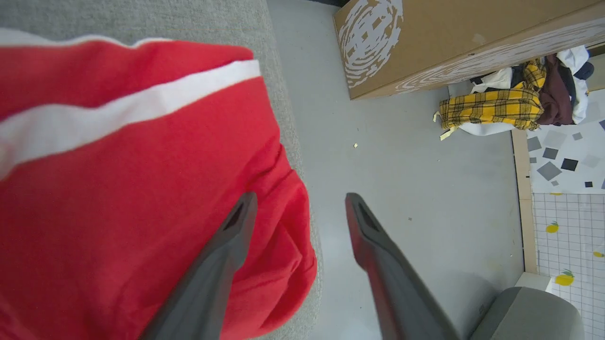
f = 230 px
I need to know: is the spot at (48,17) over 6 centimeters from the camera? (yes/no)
yes

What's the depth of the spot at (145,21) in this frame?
Maybe 12.6 centimeters.

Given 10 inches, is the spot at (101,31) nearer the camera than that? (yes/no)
yes

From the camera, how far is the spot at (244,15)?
17.1 centimeters.

